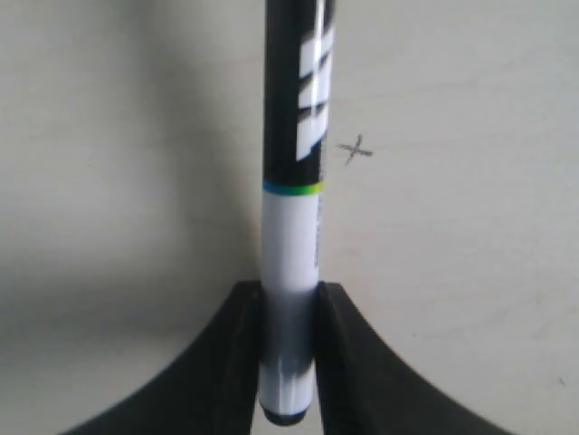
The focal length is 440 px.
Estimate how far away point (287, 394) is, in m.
0.11
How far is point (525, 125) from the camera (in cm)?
12.5
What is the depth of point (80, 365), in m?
0.13
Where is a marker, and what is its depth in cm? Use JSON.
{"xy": [298, 24], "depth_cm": 8.4}
